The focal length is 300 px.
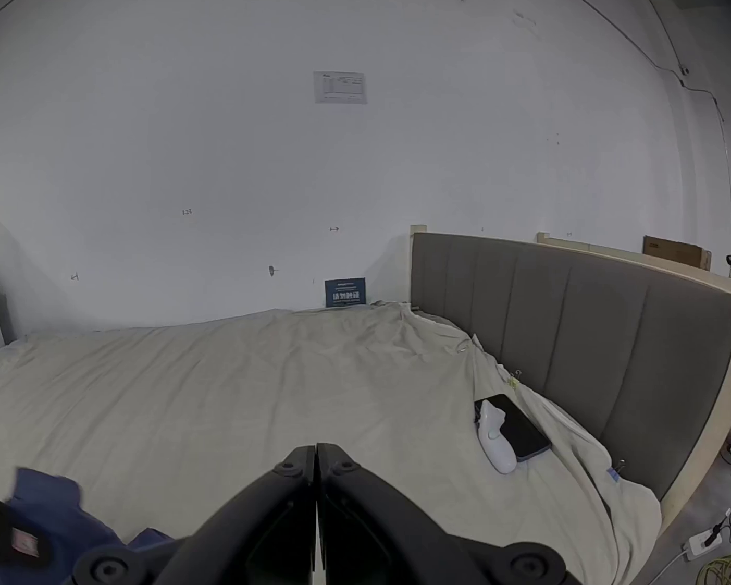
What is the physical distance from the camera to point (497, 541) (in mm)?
252

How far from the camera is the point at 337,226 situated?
1210 millimetres

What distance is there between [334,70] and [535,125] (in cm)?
112.2

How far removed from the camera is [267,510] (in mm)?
57

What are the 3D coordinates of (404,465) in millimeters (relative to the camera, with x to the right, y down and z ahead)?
(65, 255, 392)

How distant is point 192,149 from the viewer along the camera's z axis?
98.5 centimetres

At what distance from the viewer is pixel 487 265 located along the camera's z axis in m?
0.71

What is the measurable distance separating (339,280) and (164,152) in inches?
36.97

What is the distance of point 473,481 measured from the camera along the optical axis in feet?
1.16

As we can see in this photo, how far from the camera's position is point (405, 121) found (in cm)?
118.6

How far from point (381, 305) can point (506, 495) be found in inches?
36.01

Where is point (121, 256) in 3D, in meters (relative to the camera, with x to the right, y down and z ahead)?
(-1.038, -0.182, 0.980)

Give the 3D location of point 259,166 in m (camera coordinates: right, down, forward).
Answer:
(-0.408, -0.516, 1.078)

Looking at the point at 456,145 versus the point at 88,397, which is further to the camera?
the point at 456,145

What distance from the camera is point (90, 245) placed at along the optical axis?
3.018 ft

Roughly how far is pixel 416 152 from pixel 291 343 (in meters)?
0.97

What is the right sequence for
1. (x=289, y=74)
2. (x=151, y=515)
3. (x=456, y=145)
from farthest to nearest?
(x=456, y=145), (x=289, y=74), (x=151, y=515)

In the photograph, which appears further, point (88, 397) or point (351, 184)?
point (351, 184)

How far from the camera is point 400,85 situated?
3.749ft

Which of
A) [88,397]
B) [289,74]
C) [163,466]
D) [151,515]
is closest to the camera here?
[151,515]

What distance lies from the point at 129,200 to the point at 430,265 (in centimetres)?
125.0

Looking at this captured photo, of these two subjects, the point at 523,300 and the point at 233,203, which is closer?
the point at 523,300

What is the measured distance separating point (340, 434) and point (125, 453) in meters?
0.39
